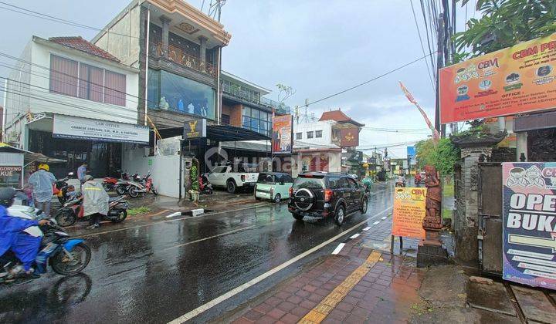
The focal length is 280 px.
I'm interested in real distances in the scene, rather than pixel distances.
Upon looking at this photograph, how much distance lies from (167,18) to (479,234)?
21.5m

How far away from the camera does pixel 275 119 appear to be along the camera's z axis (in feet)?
72.4

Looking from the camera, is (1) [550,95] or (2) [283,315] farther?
(1) [550,95]

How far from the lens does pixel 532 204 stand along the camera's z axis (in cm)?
403

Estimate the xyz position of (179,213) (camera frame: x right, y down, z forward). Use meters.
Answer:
(-3.97, 2.07, 11.23)

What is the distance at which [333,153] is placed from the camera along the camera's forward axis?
36.6 metres

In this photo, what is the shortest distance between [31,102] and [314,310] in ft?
55.1

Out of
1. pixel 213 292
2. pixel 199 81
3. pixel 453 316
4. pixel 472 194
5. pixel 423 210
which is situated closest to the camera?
pixel 453 316

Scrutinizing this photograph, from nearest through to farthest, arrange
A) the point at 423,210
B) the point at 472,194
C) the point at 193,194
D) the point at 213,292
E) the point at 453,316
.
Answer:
the point at 453,316 < the point at 213,292 < the point at 472,194 < the point at 423,210 < the point at 193,194

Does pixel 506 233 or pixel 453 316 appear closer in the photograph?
pixel 453 316

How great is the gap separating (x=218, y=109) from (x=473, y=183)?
798 inches

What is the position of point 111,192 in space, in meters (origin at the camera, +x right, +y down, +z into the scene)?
(-9.16, 1.68, 15.35)

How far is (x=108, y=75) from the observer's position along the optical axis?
54.9 ft

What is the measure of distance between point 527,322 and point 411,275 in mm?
1762

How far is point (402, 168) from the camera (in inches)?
2356

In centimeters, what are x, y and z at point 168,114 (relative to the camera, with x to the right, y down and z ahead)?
(-743, -323, 1897)

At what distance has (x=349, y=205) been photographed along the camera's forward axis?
10.4 meters

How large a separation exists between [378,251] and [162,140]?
14.8m

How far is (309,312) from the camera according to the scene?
138 inches

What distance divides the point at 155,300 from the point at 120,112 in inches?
633

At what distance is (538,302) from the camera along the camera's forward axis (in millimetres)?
3609

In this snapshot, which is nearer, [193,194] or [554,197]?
[554,197]

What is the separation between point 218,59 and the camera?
23.0 meters
